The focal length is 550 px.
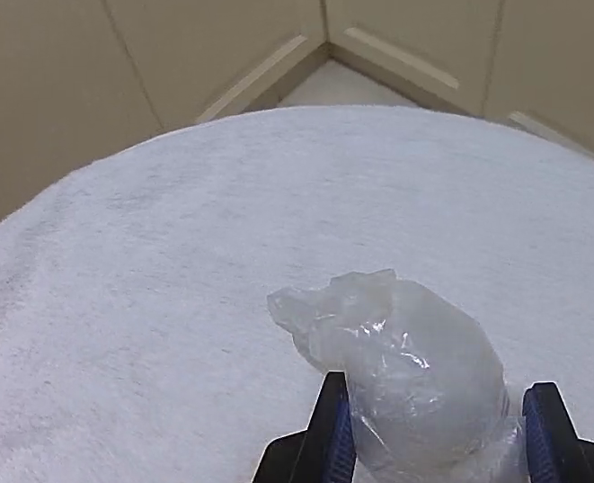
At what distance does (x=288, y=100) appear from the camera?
1.151m

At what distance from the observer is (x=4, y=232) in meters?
0.239

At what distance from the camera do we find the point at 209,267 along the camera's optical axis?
215mm

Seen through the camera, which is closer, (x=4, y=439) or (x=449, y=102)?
(x=4, y=439)

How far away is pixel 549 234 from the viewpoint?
196 mm

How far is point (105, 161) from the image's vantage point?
251 mm

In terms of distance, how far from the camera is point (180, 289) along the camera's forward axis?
0.213m

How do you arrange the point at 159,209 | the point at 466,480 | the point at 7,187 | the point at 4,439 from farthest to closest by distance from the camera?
the point at 7,187 → the point at 159,209 → the point at 4,439 → the point at 466,480

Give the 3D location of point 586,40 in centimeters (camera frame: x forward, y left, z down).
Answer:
(67.2, -38.5, -28.5)

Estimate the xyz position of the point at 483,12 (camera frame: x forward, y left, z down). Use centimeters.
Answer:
(77.8, -26.7, -35.2)

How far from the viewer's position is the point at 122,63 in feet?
2.556

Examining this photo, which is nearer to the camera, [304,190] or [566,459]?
[566,459]

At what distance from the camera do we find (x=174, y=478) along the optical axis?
0.177m

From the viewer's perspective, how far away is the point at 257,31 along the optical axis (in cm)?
95.5

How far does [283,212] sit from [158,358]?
73 mm

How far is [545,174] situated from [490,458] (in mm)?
133

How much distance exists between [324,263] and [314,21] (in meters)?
0.946

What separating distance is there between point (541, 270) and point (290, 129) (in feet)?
0.393

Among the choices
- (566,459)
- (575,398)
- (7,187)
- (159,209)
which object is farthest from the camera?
(7,187)

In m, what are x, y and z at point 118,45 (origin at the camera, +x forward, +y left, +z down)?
(0.752, 0.268, -0.274)

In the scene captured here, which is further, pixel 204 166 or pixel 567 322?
pixel 204 166

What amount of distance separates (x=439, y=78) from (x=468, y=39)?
134mm

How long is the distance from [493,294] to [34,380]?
0.586ft
